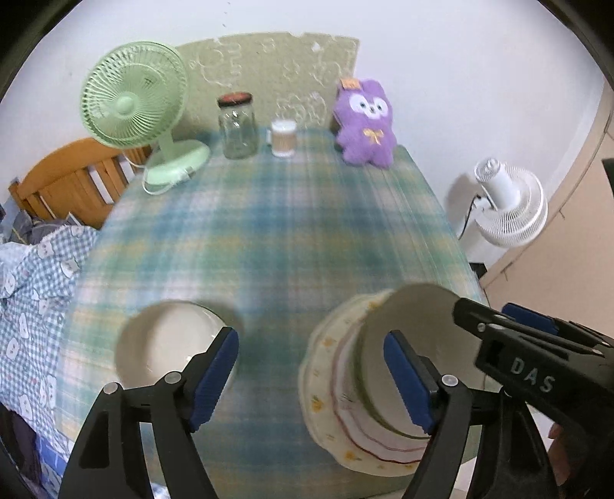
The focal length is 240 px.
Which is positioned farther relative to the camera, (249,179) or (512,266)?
(512,266)

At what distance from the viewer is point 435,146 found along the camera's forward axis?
568 millimetres

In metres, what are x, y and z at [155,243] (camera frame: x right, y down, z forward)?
(-0.250, -0.038, 0.323)

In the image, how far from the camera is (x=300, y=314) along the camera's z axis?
0.28m

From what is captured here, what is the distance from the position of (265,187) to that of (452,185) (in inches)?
26.38

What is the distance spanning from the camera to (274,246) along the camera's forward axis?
336mm

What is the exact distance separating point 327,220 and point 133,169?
0.62 m

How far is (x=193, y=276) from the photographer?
298mm

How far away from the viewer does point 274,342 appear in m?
0.26

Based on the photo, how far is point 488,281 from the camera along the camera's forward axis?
111.7 cm

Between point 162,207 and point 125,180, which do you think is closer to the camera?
point 162,207

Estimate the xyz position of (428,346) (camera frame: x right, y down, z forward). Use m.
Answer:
(0.089, 0.059, 0.154)

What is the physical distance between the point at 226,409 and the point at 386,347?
0.20 metres

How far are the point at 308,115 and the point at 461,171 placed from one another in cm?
54.4

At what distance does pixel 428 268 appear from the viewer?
1.098 feet

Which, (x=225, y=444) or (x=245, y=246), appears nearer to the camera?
(x=225, y=444)

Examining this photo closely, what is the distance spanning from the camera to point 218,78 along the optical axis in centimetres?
39.0

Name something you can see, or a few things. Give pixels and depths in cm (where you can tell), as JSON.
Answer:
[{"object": "small cup", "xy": [284, 139], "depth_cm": 43.0}, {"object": "wooden chair", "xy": [69, 180]}, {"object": "plaid-covered table", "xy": [269, 214], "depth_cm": 37.0}, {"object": "purple plush toy", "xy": [365, 122], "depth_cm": 41.4}, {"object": "glass jar", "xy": [236, 125]}, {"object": "green desk fan", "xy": [134, 103]}]
